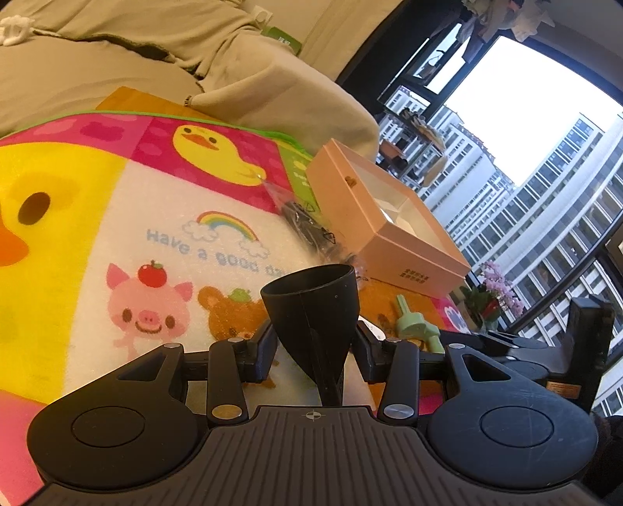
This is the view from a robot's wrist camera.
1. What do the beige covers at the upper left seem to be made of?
They seem to be made of soft fabric.
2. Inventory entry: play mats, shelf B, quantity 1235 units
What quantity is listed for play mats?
1235 units
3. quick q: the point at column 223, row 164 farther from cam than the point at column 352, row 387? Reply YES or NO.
YES.
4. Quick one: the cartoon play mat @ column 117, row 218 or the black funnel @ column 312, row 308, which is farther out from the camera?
The cartoon play mat.
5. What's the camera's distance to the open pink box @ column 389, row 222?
26.5 cm.
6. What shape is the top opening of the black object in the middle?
It is round, with a wide rim that looks oval from this angle.
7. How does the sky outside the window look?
It is very bright and washed out to white.
